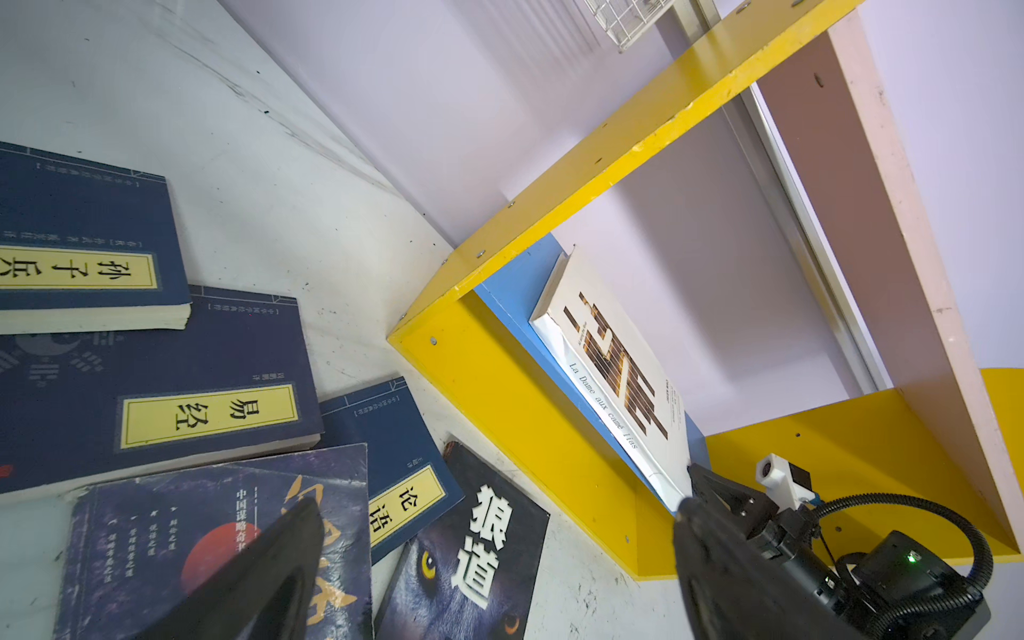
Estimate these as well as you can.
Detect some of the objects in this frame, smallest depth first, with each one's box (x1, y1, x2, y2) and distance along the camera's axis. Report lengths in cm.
dark blue book: [54, 445, 372, 640], 19.8 cm
dark blue book: [0, 286, 322, 503], 20.5 cm
dark blue book: [318, 377, 463, 563], 32.5 cm
dark blue book: [375, 442, 549, 640], 34.0 cm
white book: [531, 248, 692, 512], 37.7 cm
yellow wooden shelf: [389, 0, 860, 579], 45.9 cm

